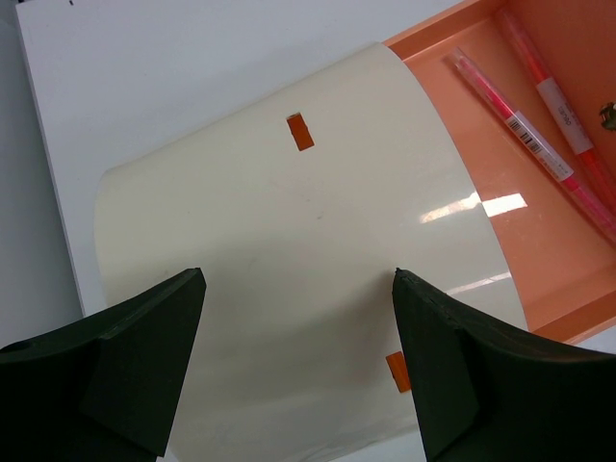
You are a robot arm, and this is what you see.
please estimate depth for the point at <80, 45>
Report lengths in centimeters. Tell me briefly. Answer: The estimated depth of the point at <80, 45> from the camera is 44.2 centimeters.
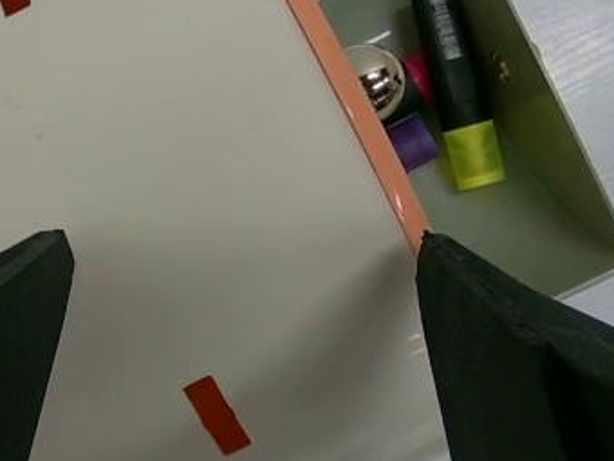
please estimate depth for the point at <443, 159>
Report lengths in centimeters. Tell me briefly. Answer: The estimated depth of the point at <443, 159> from the camera is 38.7 centimeters.
